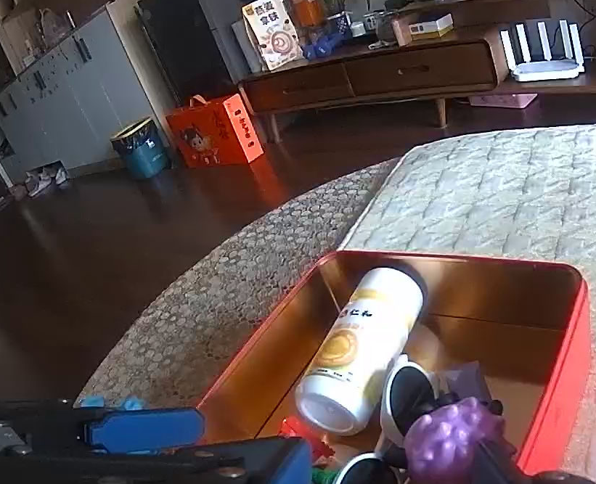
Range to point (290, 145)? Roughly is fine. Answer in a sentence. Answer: The camera sees point (290, 145) at a depth of 234 cm.
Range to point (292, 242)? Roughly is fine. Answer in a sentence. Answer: The camera sees point (292, 242) at a depth of 56 cm.
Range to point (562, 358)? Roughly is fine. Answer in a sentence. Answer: The camera sees point (562, 358) at a depth of 22 cm.
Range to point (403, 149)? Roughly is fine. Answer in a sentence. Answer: The camera sees point (403, 149) at a depth of 185 cm.
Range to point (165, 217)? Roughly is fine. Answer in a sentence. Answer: The camera sees point (165, 217) at a depth of 228 cm.
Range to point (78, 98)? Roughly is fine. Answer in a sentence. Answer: The camera sees point (78, 98) at a depth of 328 cm.
